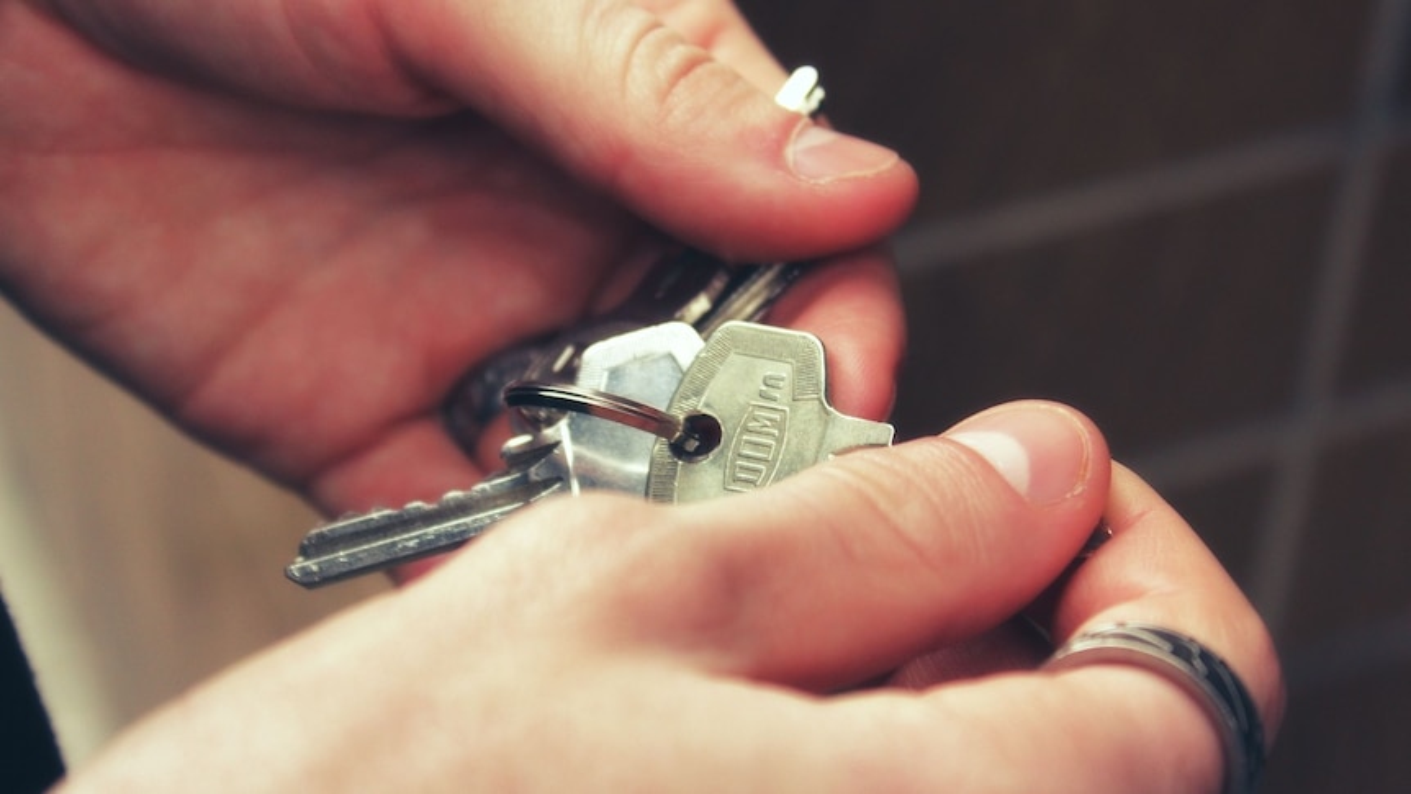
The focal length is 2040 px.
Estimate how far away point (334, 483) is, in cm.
33.1
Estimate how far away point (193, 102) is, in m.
0.32
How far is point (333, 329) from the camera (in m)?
0.32
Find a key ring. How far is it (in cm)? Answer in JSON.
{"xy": [621, 413], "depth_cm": 24.9}
